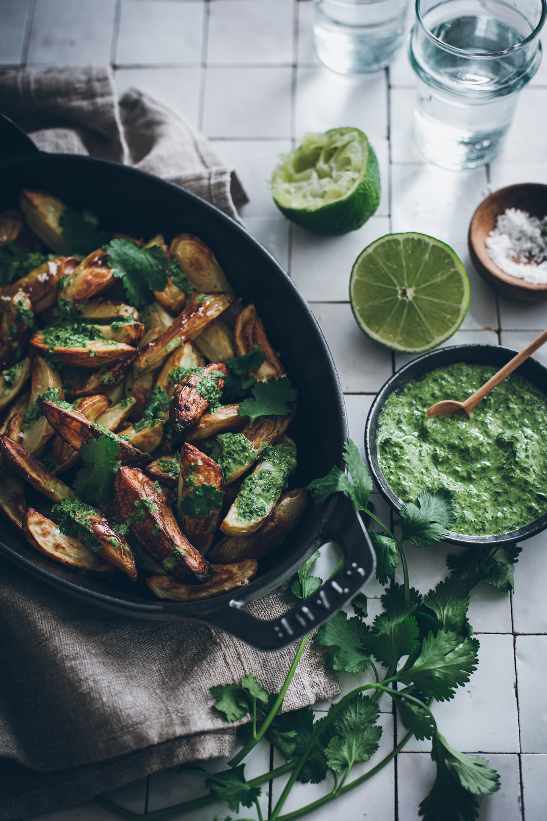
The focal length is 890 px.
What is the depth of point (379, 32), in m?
0.49
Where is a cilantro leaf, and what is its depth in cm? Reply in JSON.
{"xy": [441, 664], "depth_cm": 38.8}
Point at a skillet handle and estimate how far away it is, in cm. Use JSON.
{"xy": [317, 602], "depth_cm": 34.2}
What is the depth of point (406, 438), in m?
0.42
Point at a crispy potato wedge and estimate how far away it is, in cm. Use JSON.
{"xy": [157, 526], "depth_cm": 36.7}
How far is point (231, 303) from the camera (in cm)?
41.8
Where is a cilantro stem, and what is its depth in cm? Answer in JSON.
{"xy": [272, 710], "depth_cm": 38.6}
